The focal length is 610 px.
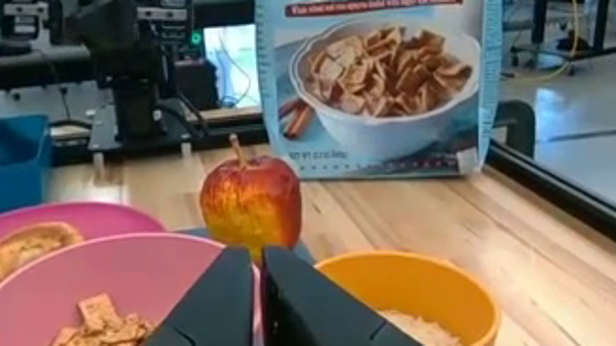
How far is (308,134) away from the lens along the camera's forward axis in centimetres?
62.7

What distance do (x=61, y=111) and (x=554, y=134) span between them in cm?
272.6

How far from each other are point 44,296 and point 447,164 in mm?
418

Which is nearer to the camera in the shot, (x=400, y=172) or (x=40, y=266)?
(x=40, y=266)

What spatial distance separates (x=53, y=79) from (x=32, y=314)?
0.895 metres

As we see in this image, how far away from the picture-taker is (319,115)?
619 mm

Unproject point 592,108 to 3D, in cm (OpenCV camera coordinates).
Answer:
(155.8, -36.6, 371.4)

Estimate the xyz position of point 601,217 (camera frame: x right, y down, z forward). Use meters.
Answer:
(0.230, 0.035, 0.534)

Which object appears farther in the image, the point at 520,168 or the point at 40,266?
the point at 520,168

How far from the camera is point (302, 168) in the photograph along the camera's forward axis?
637 mm

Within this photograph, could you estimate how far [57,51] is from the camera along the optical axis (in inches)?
42.75

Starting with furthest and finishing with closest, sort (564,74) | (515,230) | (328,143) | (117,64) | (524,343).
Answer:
1. (564,74)
2. (117,64)
3. (328,143)
4. (515,230)
5. (524,343)

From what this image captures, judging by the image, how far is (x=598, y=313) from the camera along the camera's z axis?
42.8cm

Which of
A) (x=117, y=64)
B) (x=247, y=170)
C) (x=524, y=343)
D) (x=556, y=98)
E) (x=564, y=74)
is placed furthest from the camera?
(x=564, y=74)

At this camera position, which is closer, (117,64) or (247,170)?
(247,170)

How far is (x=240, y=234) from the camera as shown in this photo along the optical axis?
433mm

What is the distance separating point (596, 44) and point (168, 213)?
4.637 metres

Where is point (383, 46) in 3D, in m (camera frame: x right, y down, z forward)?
(0.067, -0.119, 0.589)

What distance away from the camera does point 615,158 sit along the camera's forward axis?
9.736 feet

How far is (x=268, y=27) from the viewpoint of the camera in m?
0.595

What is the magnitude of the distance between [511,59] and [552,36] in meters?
0.481

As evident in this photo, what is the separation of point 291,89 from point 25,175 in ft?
0.883

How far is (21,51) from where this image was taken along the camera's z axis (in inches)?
42.70
